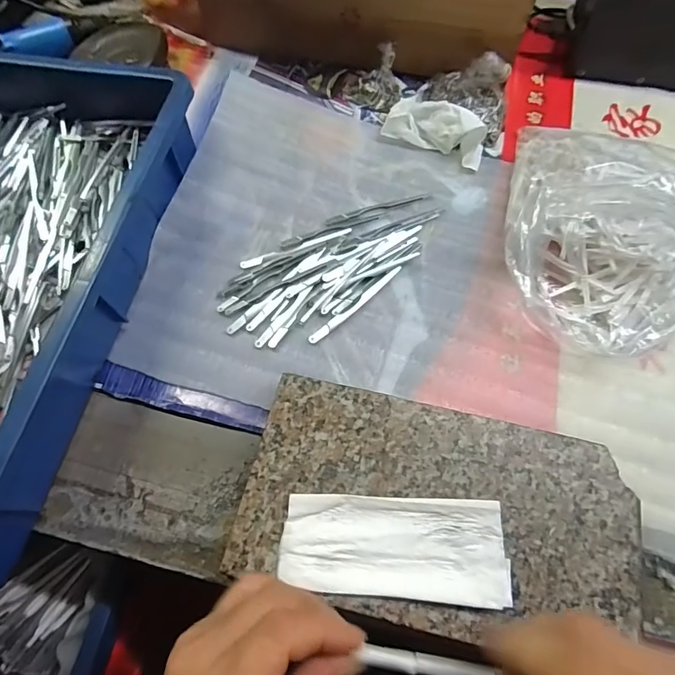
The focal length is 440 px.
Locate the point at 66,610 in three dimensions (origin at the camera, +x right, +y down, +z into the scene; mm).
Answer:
(-244, 246, 392)

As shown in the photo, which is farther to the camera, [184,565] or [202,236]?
[202,236]

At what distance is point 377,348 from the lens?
0.353 m

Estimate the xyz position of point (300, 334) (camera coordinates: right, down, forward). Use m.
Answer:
(-0.030, -0.002, 0.358)

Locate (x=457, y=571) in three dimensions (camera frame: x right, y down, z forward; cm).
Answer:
(7.2, 14.0, 26.0)

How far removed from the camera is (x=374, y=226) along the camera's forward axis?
39.7 cm

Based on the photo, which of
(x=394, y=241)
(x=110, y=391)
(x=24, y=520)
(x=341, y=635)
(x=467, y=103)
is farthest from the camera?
(x=467, y=103)

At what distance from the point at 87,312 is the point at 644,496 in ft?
1.325

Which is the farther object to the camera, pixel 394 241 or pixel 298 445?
pixel 394 241

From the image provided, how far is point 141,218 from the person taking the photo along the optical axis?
35.7 cm

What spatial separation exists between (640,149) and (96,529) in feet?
1.708

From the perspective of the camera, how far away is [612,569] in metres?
0.258

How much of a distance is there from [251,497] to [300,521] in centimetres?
3.6

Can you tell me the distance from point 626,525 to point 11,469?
37.3 centimetres

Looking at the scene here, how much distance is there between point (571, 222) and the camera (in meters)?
0.354

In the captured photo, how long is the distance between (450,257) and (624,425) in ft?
0.615

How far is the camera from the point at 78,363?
309 mm

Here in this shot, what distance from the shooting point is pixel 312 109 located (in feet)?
1.439

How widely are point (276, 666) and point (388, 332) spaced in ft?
0.780

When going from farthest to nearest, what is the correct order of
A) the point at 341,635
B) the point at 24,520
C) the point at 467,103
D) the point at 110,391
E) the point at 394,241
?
the point at 467,103, the point at 394,241, the point at 110,391, the point at 24,520, the point at 341,635

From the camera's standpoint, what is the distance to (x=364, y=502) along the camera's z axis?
27.4 centimetres

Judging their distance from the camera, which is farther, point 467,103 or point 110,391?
point 467,103

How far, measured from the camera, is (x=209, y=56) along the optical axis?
50.9cm
